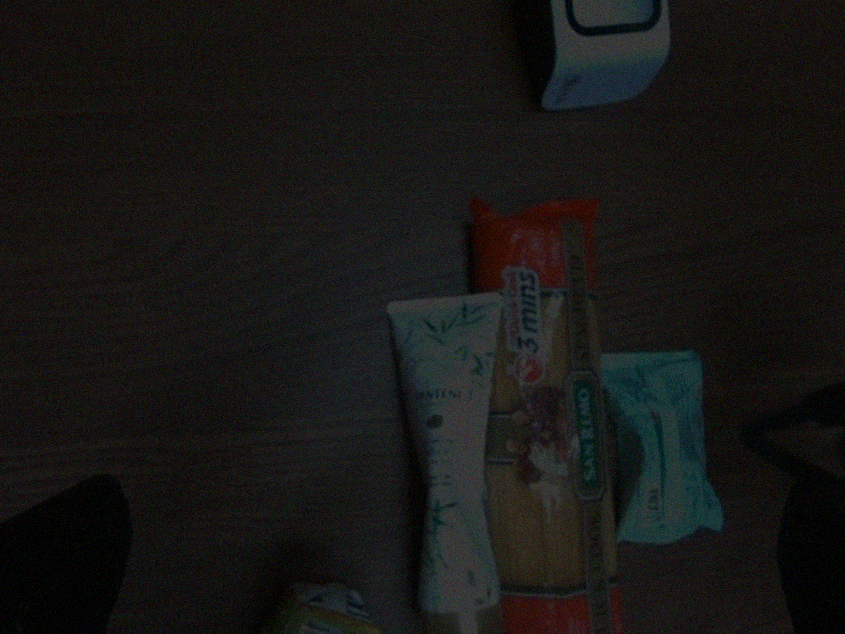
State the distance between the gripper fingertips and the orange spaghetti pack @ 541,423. 30cm
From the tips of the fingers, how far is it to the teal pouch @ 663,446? 35cm
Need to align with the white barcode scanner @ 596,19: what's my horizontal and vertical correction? right 10cm and up 5cm
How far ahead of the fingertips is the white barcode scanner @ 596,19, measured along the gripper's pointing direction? 38cm
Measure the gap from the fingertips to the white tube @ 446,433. 27cm
